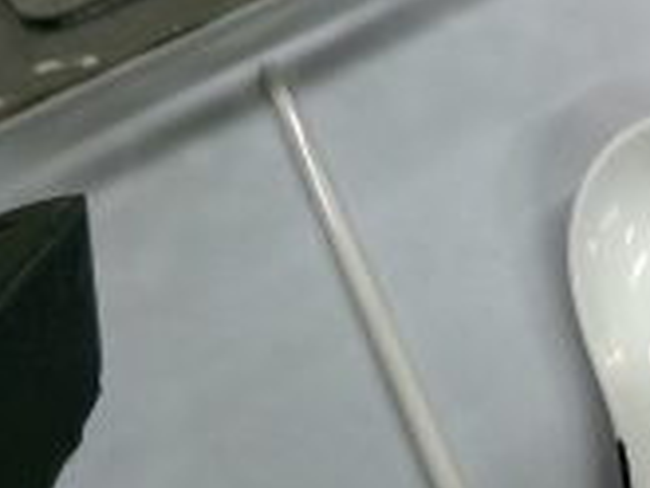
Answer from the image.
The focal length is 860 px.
- Out of pixel (124, 175) and pixel (37, 222), which is closer in?
= pixel (37, 222)
- How far is the thin white stick at (391, 360) from where the picture was taken, in millimeters? Digits only.
= 184
- Work out whether pixel (139, 171) or pixel (21, 379) is the more distant one.
= pixel (139, 171)
- Distance, the thin white stick at (391, 360) to pixel (37, 222), in millimeters? Digits only.
= 107
- What distance is there between pixel (124, 175) and pixel (21, 379), in millimeters? Digits only.
= 111
